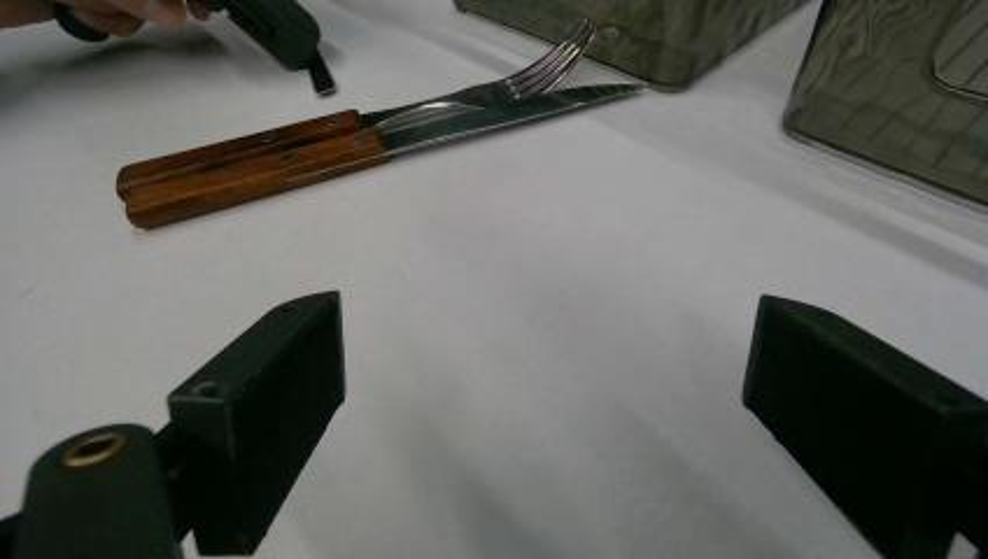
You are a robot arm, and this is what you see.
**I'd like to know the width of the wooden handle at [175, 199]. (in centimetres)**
~1.6 centimetres

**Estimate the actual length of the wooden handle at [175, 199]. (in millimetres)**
~97 millimetres

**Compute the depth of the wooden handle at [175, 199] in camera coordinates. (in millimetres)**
~185 millimetres

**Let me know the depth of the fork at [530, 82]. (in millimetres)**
~216 millimetres

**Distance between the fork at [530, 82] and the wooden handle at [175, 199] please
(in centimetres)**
~14.7 centimetres

